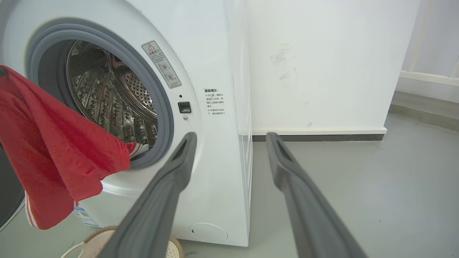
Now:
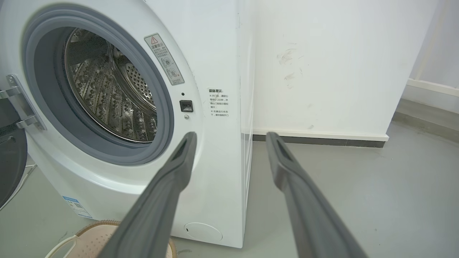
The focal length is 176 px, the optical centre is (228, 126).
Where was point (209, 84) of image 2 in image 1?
[205, 84]
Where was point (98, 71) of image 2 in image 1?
[98, 81]
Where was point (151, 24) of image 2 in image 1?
[147, 32]
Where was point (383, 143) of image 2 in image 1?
[382, 136]
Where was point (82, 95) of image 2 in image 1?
[84, 106]
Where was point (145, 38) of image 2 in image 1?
[142, 45]
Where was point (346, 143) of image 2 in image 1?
[346, 138]
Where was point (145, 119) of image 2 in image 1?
[146, 126]
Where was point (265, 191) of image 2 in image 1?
[268, 190]
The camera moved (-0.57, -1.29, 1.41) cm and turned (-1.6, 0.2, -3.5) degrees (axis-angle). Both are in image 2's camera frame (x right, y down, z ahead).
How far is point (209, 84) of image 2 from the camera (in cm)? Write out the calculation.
In image 1: (205, 84)
Lens distortion: small
Without the rotation = (205, 84) rotated by (1.6, -0.2, 3.5) degrees = (207, 77)
Shift in y = 77 - 84 = -7 px, too small to triangulate
Depth ≈ 26.4 cm
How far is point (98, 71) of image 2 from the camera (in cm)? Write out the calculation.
In image 1: (98, 81)
Lens distortion: small
Without the rotation = (98, 81) rotated by (1.6, -0.2, 3.5) degrees = (99, 68)
Shift in y = 68 - 71 = -3 px, too small to triangulate
Depth ≈ 62.2 cm
